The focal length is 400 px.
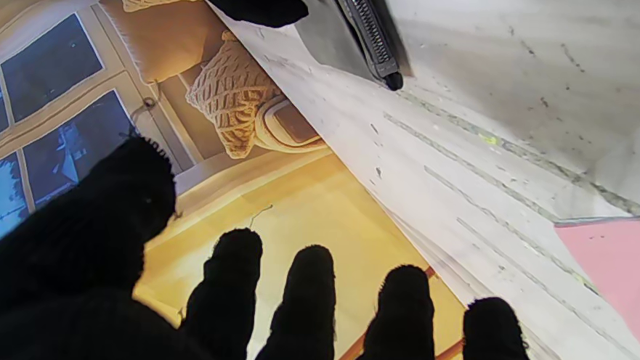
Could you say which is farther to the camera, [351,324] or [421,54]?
[351,324]

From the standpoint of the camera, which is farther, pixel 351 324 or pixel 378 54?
pixel 351 324

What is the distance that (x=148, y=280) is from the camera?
21.64 inches

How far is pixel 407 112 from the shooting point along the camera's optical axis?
32.6cm

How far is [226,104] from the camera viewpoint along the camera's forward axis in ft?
2.320

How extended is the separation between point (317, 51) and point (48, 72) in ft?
2.271

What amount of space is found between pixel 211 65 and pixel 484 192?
60.9 cm

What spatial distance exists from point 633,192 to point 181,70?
2.372 feet

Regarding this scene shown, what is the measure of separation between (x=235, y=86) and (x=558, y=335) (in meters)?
0.599

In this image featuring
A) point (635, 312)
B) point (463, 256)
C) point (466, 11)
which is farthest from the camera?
point (463, 256)

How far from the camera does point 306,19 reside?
36.3 cm

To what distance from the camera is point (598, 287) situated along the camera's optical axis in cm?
25.0

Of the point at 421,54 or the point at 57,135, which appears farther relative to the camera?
the point at 57,135

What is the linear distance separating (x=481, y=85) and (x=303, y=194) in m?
0.408

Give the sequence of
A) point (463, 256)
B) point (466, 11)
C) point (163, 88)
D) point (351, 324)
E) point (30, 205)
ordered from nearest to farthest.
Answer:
point (466, 11) < point (463, 256) < point (351, 324) < point (30, 205) < point (163, 88)

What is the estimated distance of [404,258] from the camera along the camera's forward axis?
57.3cm

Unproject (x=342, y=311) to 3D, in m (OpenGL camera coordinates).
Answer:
(0.028, -0.173, -0.532)

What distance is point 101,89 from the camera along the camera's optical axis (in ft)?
2.401

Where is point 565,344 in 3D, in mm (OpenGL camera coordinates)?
(196, -133, -348)

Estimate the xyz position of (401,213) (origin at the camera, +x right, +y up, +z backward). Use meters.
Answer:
(0.099, -0.041, -0.517)

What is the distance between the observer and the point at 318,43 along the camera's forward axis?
37.1 centimetres

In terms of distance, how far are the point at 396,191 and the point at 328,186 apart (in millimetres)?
165

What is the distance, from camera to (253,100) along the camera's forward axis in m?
0.715
